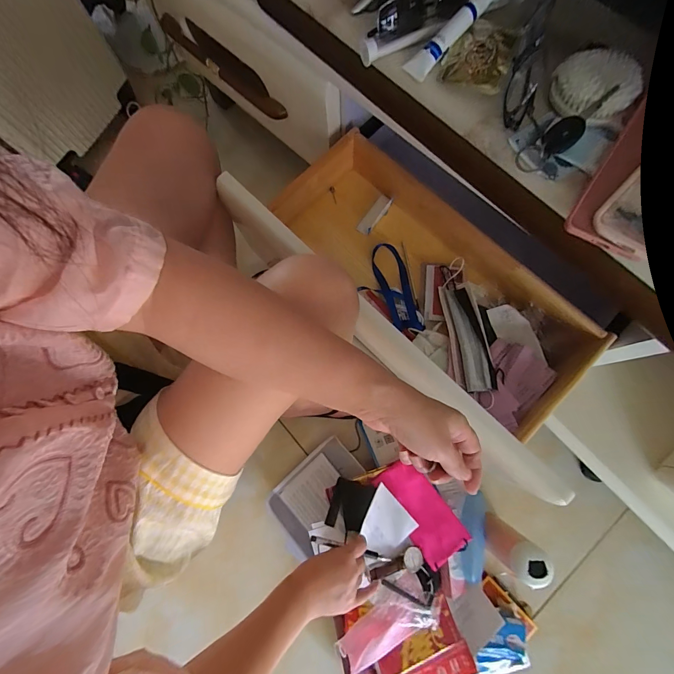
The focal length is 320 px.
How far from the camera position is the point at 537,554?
50.1 cm

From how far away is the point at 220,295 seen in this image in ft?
0.748

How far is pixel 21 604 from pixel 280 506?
1.854 feet

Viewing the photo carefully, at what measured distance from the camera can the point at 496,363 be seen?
1.689 ft

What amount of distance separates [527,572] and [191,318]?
601mm

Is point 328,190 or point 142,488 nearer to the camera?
point 142,488

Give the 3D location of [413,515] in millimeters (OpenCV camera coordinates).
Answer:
(139, 325, 589)

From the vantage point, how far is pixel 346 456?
68.8 cm

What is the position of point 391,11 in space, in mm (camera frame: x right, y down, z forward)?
(64, -386, 382)

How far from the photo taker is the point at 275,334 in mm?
242

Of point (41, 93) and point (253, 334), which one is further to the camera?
point (41, 93)

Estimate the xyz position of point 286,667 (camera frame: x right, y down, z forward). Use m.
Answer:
(-0.109, 0.714, 0.698)

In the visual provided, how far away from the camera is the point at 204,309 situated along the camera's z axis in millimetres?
228

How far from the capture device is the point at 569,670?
0.600 metres

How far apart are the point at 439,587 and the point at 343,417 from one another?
35.2 centimetres

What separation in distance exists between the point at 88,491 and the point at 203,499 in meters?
0.133

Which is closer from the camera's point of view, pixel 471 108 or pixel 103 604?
pixel 103 604

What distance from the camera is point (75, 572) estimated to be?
209 millimetres

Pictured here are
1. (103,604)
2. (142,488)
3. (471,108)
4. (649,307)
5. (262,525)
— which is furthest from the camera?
(262,525)

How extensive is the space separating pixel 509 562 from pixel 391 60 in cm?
71.8

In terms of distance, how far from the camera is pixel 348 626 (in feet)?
1.777

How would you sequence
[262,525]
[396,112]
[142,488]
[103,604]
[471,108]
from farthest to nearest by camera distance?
[262,525]
[396,112]
[471,108]
[142,488]
[103,604]

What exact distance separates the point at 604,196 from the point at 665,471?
48.2 centimetres
